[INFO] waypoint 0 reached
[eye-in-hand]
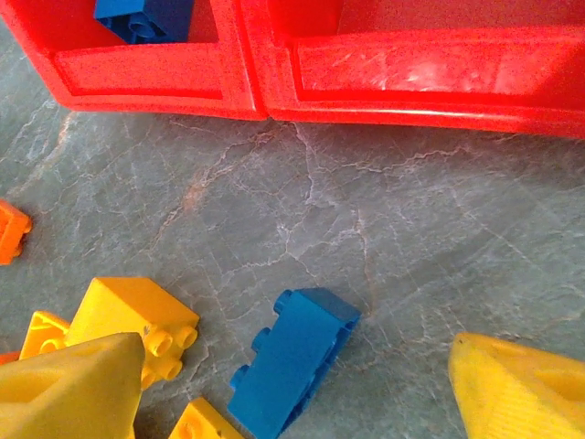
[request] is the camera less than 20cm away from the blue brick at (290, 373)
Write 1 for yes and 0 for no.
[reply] 1
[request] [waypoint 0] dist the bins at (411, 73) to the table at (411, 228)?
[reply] 6cm
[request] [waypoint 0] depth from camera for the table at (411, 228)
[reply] 14cm
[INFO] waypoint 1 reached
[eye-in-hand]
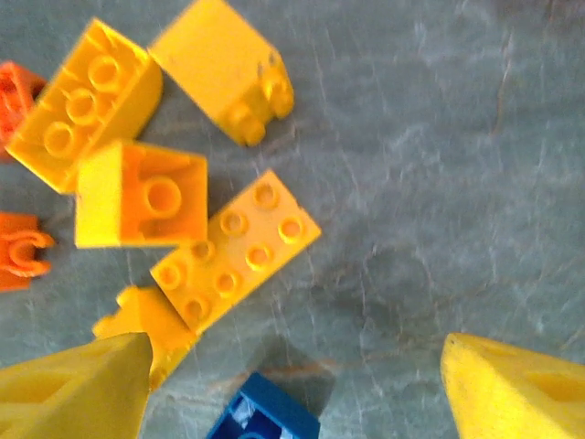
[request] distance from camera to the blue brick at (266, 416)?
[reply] 13cm
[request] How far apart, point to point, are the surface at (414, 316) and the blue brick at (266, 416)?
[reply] 6cm
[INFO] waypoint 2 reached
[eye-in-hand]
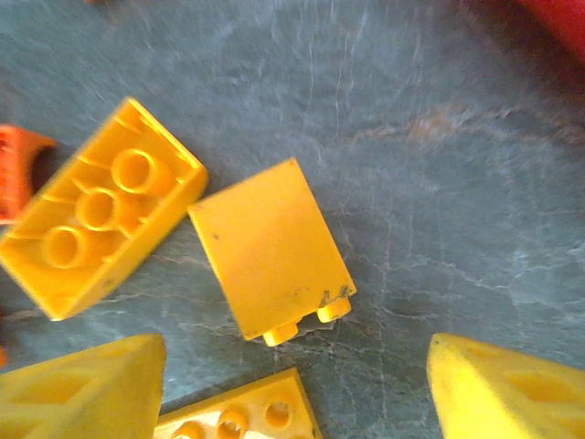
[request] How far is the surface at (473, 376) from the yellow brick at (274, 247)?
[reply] 5cm
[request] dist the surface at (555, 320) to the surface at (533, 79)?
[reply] 8cm
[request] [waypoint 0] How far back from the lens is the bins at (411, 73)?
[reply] 11cm
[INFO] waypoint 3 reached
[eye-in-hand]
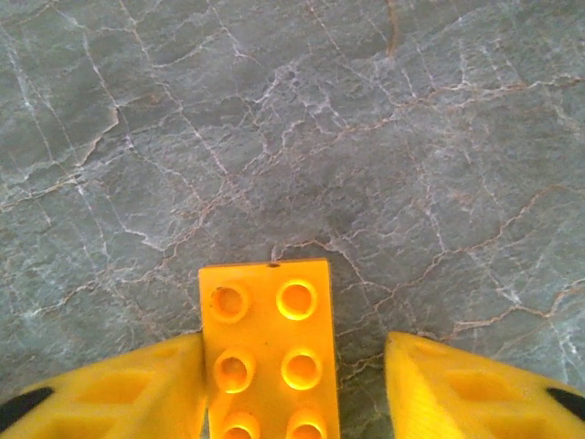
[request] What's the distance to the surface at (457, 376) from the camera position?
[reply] 7cm
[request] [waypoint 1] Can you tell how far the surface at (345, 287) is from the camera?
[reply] 14cm
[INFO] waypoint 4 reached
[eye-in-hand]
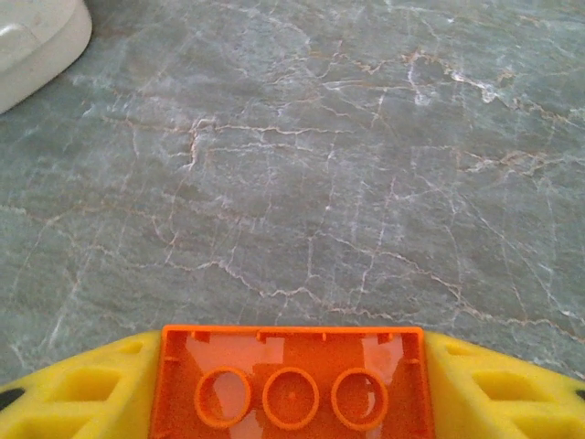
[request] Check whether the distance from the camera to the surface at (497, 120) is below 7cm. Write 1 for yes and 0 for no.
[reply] 0
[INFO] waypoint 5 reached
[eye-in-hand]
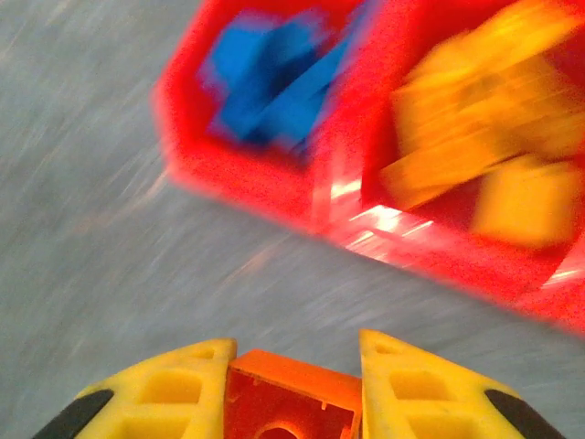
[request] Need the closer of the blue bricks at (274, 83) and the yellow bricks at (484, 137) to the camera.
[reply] The yellow bricks
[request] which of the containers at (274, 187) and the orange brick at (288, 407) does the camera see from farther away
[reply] The containers
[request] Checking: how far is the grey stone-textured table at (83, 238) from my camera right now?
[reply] 30cm
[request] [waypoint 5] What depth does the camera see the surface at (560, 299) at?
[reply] 16cm
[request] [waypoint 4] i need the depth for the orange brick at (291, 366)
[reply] 9cm
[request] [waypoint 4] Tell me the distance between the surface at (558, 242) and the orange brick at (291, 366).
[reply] 9cm
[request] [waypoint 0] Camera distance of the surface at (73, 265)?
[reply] 20cm
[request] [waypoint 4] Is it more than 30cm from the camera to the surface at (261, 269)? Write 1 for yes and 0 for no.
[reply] 0
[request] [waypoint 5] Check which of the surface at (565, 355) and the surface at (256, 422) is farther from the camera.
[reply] The surface at (565, 355)
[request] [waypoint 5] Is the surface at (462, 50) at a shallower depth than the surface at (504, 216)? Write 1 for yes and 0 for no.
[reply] 0
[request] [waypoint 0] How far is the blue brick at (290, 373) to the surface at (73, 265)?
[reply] 15cm
